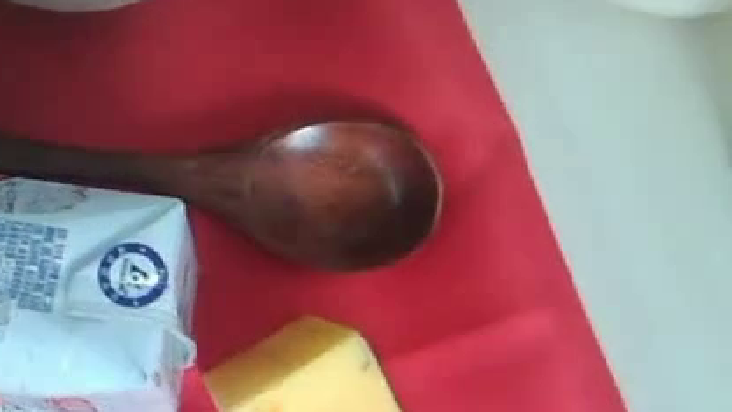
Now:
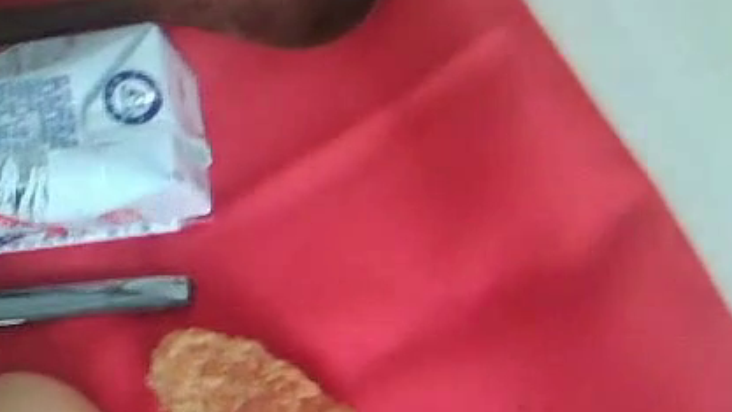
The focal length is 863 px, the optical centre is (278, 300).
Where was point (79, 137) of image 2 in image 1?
[56, 303]
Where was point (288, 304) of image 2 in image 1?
out of view
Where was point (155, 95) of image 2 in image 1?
[159, 279]
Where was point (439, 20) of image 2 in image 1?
[482, 285]
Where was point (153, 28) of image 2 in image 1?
[179, 206]
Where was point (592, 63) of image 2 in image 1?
[632, 377]
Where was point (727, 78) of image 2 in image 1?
out of view
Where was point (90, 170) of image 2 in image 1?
[55, 345]
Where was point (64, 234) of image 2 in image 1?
out of view
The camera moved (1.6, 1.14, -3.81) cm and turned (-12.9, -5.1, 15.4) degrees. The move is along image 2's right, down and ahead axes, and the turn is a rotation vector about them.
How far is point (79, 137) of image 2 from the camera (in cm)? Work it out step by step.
Same point in image 1: (56, 303)
Lens distortion: small
Without the rotation = (56, 303) rotated by (12.9, 5.1, -15.4) degrees = (115, 159)
Shift in x = 115 - 79 = 36 px
Pixels from centre = 115 - 278 = -163 px
Depth = (focal length · move right - pixels from centre · move ahead) / shift = (863 · 1.6 - (-163) · (-3.81)) / 36 = (1380.8 - 621.03) / 36 = 759.77 / 36 = 21.1 cm
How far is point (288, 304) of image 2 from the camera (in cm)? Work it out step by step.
Same point in image 1: out of view, so can't triangulate
Depth ≈ 24.9 cm
